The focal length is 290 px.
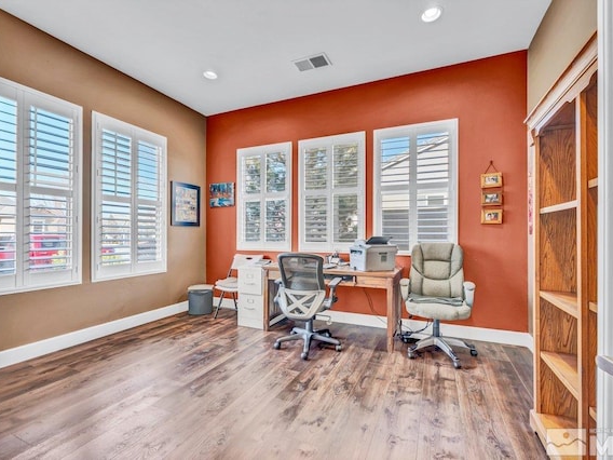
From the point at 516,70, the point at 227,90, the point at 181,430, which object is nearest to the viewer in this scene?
the point at 181,430

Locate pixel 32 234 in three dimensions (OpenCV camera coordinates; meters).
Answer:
(-2.49, 0.04, 2.73)

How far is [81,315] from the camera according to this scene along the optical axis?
3122 mm

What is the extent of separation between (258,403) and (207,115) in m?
4.27

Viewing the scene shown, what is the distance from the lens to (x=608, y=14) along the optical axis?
59 cm

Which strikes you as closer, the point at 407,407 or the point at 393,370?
the point at 407,407

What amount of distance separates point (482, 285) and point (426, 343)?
0.99 m

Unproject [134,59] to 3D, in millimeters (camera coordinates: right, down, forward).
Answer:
(-1888, -1872, 3263)

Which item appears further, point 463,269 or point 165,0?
point 463,269

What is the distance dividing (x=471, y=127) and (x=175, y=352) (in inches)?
154

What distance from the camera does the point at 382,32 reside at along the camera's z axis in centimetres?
277

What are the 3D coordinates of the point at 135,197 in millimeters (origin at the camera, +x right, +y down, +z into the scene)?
(-2122, -410, 3691)

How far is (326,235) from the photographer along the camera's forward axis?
3936 millimetres

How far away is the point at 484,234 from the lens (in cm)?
315

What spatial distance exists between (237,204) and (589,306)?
4.11 meters

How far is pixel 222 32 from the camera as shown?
2.81 meters

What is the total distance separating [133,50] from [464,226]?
402cm

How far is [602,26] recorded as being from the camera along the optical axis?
607mm

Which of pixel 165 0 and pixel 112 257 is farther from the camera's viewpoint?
pixel 112 257

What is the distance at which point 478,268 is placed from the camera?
3.18 m

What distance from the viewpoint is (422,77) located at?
11.2ft

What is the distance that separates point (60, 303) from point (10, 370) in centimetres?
64

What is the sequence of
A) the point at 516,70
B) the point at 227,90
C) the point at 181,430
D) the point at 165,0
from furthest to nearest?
the point at 227,90 > the point at 516,70 > the point at 165,0 > the point at 181,430
